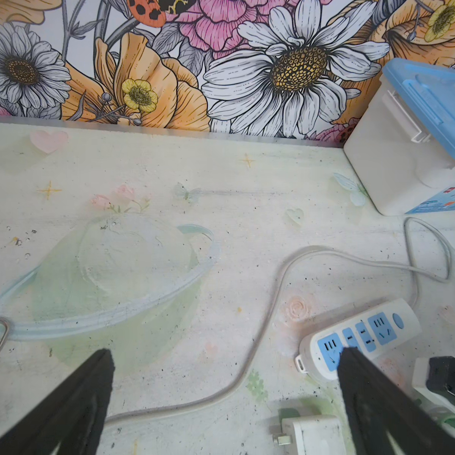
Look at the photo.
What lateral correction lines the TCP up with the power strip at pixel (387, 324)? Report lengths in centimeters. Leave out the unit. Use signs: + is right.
+22.5
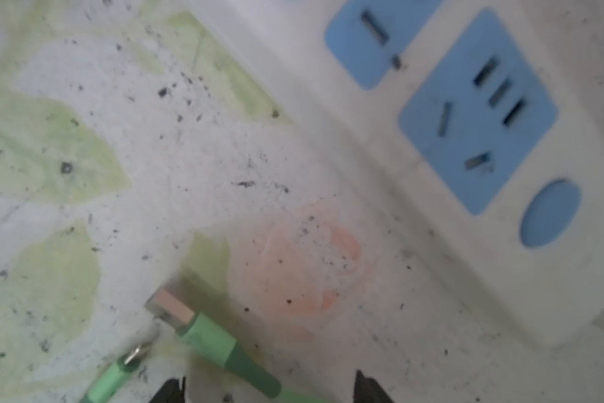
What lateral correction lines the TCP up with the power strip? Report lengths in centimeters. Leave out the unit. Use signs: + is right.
+2.4
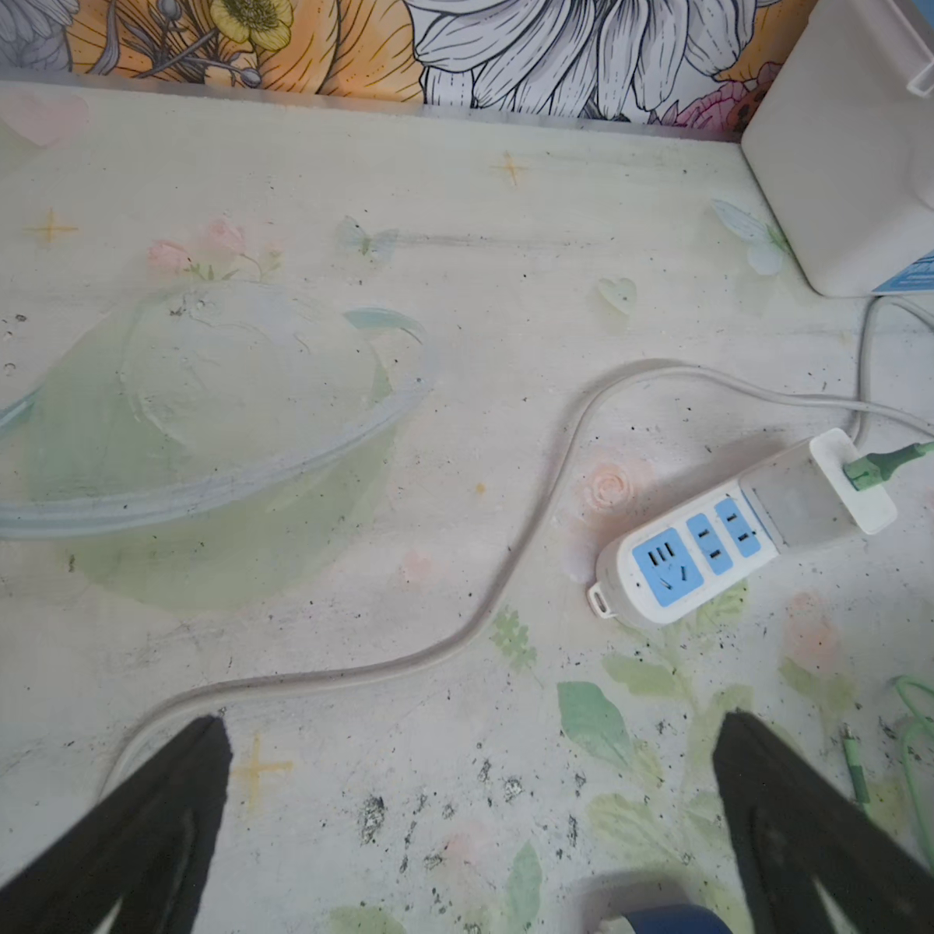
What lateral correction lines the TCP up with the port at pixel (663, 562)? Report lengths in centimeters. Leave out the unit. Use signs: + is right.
+10.8
